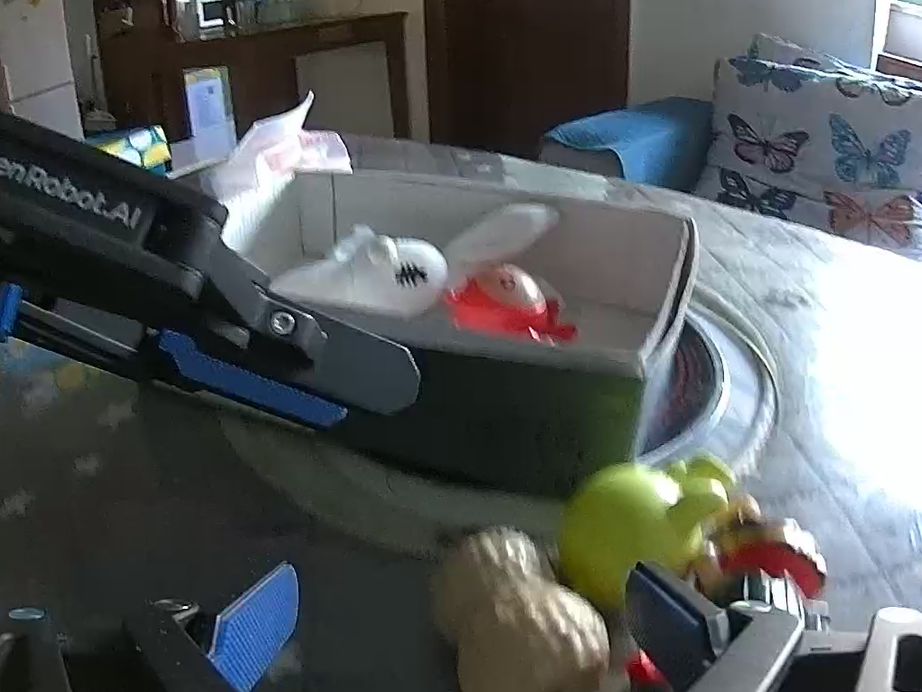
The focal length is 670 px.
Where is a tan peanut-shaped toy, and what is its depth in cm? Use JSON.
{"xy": [525, 642], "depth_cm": 17.5}
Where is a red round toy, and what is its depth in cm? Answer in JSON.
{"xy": [507, 308], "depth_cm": 33.2}
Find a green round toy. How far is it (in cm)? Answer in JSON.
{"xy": [620, 525], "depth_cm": 20.5}
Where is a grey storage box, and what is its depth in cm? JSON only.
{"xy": [525, 434], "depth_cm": 26.4}
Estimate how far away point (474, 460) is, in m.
0.284
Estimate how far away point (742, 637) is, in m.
0.084
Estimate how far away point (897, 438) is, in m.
0.301
